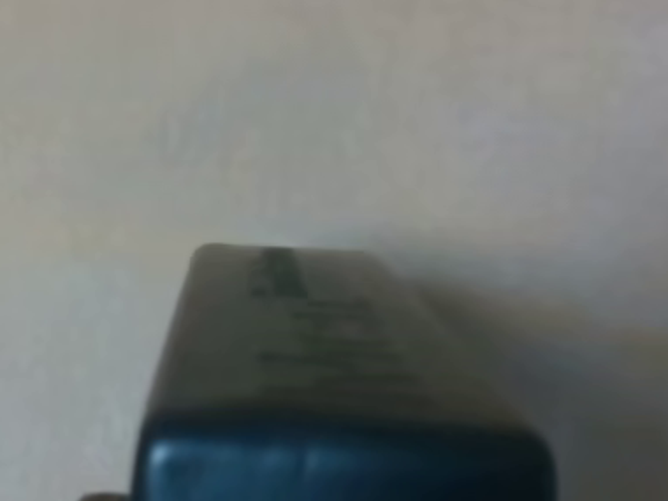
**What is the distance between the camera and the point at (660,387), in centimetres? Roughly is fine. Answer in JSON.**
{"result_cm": 27}

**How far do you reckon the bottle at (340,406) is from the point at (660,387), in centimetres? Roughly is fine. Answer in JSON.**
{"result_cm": 20}

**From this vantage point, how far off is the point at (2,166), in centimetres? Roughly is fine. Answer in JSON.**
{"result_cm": 25}

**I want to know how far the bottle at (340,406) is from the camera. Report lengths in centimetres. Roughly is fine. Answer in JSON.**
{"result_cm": 8}

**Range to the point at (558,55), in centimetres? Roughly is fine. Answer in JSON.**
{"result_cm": 25}

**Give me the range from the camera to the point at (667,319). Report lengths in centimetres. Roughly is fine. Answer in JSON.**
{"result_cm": 26}

